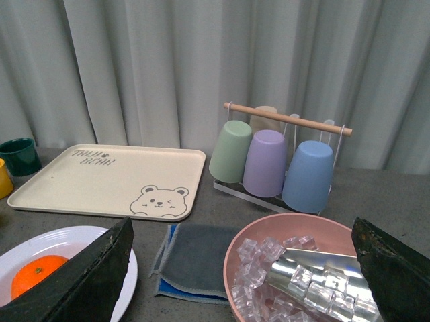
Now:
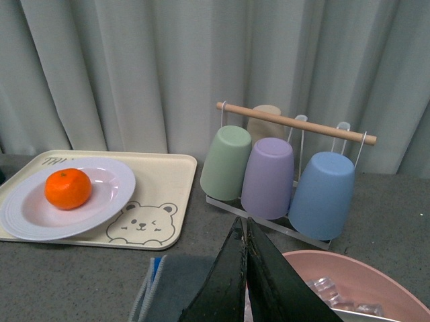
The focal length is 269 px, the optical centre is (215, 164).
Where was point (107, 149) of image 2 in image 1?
[128, 143]
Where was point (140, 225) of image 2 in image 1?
[158, 203]
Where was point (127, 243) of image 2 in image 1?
[147, 216]
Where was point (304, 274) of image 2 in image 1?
[290, 233]
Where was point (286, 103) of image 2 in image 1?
[283, 105]
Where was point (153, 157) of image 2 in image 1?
[167, 151]
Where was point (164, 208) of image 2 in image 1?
[178, 191]
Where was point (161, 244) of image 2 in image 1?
[176, 217]
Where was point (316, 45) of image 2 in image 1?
[309, 57]
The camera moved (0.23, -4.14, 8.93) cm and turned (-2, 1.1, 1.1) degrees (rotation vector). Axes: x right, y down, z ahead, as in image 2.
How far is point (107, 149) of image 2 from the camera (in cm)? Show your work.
In image 1: (128, 143)
Lens distortion: small
With the camera's turn undone = (128, 143) rotated by (2, -1.1, -1.1) degrees = (121, 135)
Disparity in x = 121 − 107 = 14 px
Pixels from centre = 121 − 215 = -94 px
Depth = (focal length × move right − pixels from centre × move ahead) ÷ disparity = (269 × 0.23 − (-94) × 8.93) ÷ 14 = (61.87 − (-839.42)) ÷ 14 = 901.29 ÷ 14 = 64.4 cm
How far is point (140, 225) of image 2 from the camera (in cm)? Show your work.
In image 1: (158, 203)
Lens distortion: small
With the camera's turn undone = (158, 203) rotated by (2, -1.1, -1.1) degrees = (154, 195)
Disparity in y = 195 − 225 = -30 px
Pixels from centre = 195 − 164 = 31 px
Depth = (focal length × move down − pixels from centre × move ahead) ÷ disparity = (269 × (-4.14) − 31 × 8.93) ÷ (-30) = (-1113.66 − 276.83) ÷ (-30) = -1390.49 ÷ (-30) = 46.3 cm
